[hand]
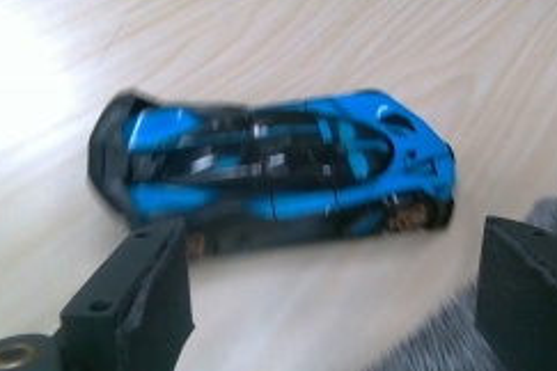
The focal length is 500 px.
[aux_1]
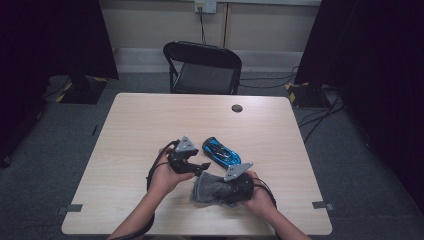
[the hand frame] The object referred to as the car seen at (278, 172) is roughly 146mm long.
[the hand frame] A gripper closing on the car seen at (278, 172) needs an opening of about 60mm.
